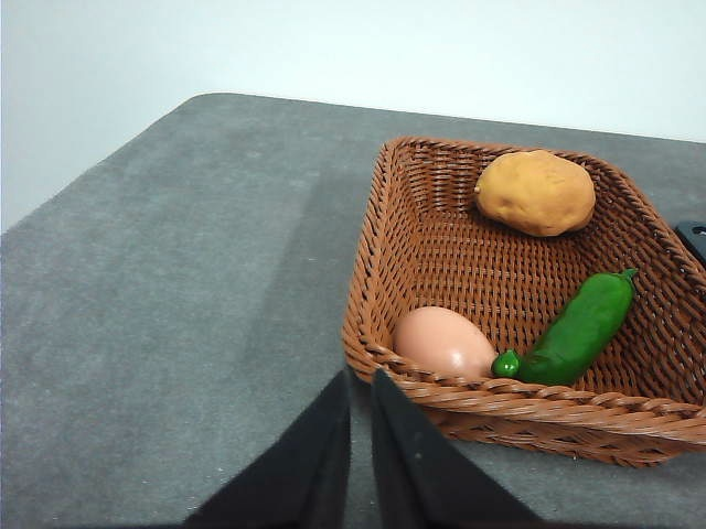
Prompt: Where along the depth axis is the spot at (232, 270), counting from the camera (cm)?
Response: Its depth is about 35.5cm.

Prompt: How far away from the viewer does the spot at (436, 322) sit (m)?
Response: Depth: 0.249m.

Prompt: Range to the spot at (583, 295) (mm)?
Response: Roughly 293mm from the viewpoint.

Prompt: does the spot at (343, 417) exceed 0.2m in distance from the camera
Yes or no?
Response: No

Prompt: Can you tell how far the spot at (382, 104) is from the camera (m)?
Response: 0.706m from the camera.

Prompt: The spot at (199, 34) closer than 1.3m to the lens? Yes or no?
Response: Yes

